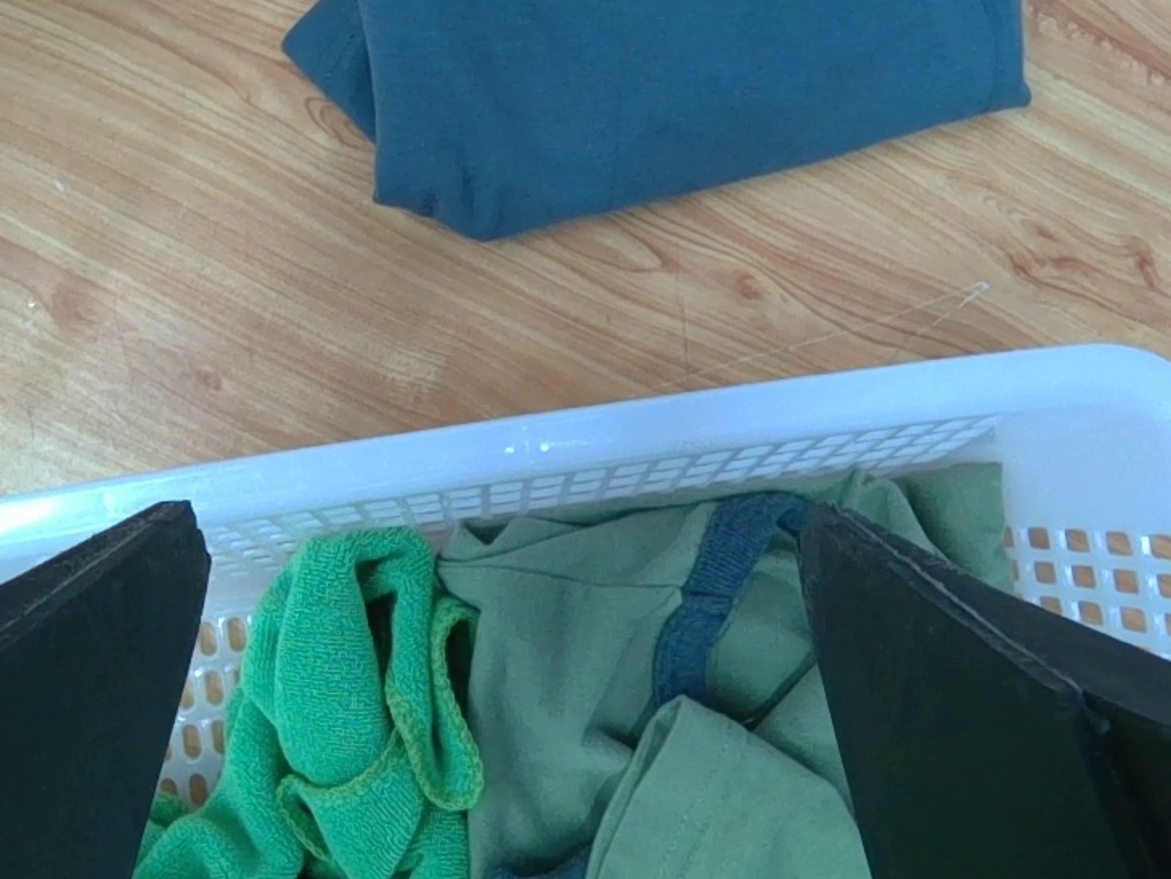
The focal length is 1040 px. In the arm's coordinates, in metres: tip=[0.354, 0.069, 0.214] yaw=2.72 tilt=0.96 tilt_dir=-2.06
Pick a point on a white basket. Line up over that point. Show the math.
White basket: at (1136, 540)
Going straight down, the gripper lands at: (470, 509)
Gap right in the image ~ 0.175 m
Gap up in the image ~ -0.010 m
Image right, in the arm's axes = (cos(yaw), sin(yaw)) = (cos(2.72), sin(2.72)) = (-0.912, 0.409)
Image up, in the arm's axes = (-sin(yaw), cos(yaw)) = (-0.409, -0.912)
Move = gap right * image right + gap up * image up = 0.175 * (-0.912, 0.409) + (-0.010) * (-0.409, -0.912) = (-0.156, 0.081) m
Target = tip + move = (0.354, 0.069) + (-0.156, 0.081) = (0.198, 0.150) m
Length of the move = sqrt((-0.156)**2 + 0.081**2) = 0.176 m
Lined up before moving (within 0.02 m)? 0.176 >= 0.02, so no
